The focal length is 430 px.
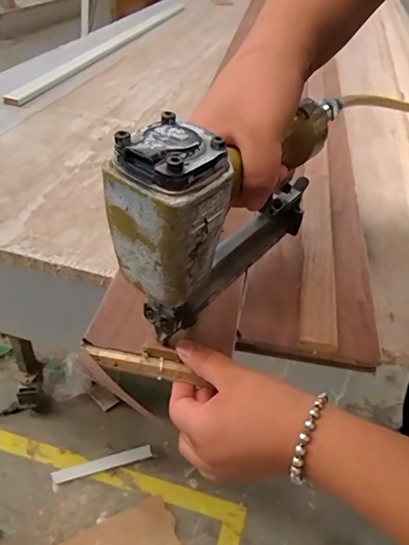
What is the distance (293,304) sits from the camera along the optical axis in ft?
1.322

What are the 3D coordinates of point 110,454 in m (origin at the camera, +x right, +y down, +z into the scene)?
(-0.245, 0.474, 1.113)

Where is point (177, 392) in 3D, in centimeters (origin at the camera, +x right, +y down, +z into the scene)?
(-2.2, 9.7, 34.5)

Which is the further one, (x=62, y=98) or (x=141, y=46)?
(x=141, y=46)

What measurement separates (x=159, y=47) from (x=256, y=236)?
94.3cm

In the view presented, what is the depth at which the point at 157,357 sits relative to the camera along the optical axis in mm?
352

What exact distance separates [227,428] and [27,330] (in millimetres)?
875

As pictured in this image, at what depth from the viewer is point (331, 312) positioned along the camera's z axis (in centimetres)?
37.7

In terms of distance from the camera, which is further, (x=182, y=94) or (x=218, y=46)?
(x=218, y=46)

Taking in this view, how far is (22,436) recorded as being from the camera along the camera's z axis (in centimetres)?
114.1

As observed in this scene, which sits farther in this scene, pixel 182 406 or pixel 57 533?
pixel 57 533

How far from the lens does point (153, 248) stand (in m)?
0.241

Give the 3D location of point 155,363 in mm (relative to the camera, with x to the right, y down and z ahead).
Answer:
(-40, 75, 353)

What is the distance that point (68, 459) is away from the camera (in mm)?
1097

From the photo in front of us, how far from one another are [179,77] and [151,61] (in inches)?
5.60

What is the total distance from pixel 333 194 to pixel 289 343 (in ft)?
0.863

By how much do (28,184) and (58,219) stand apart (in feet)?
0.310

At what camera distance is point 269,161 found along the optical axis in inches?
10.81

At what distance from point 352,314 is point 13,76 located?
788mm

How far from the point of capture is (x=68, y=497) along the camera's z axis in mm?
1034

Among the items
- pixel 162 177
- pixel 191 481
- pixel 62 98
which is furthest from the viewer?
pixel 191 481

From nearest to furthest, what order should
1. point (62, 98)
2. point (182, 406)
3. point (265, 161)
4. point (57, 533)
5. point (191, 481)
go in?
point (265, 161), point (182, 406), point (62, 98), point (57, 533), point (191, 481)

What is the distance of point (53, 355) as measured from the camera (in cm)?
131.5
